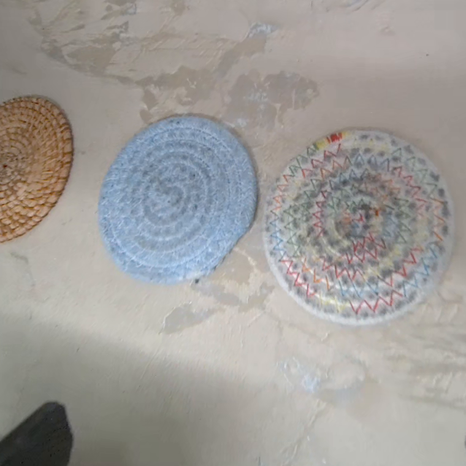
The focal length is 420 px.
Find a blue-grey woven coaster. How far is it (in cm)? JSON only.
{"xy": [176, 205], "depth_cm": 26.5}
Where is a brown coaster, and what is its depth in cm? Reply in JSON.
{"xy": [13, 159], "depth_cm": 30.9}
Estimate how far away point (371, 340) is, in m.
0.222
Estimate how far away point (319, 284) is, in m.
0.231
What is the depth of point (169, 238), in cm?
26.0
